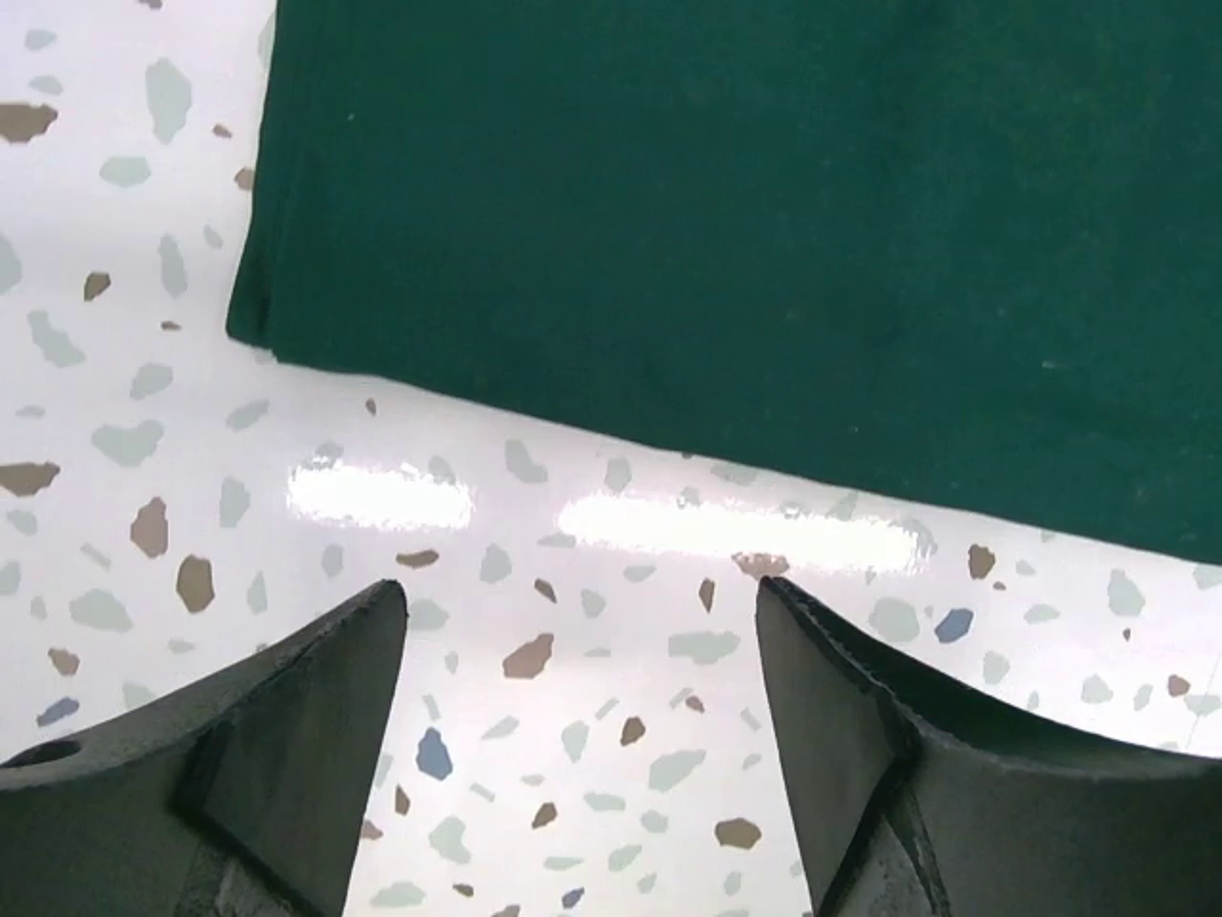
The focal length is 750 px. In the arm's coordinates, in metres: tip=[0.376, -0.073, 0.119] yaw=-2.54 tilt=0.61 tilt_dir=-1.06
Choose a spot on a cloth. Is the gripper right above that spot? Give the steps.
Cloth: pixel (888, 247)
Spot straight below the gripper: (574, 465)
Gap right in the image ~ 0.099 m
Gap up in the image ~ 0.072 m
Image right, in the arm's axes = (cos(yaw), sin(yaw)) = (cos(-2.54), sin(-2.54)) = (-0.824, -0.566)
Image up, in the arm's axes = (-sin(yaw), cos(yaw)) = (0.566, -0.824)
Move = gap right * image right + gap up * image up = 0.099 * (-0.824, -0.566) + 0.072 * (0.566, -0.824) = (-0.041, -0.115) m
Target = tip + move = (0.376, -0.073) + (-0.041, -0.115) = (0.335, -0.188) m
Distance to move = sqrt((-0.041)**2 + (-0.115)**2) = 0.122 m
Lined up (within 0.02 m)? 0.122 >= 0.02, so no
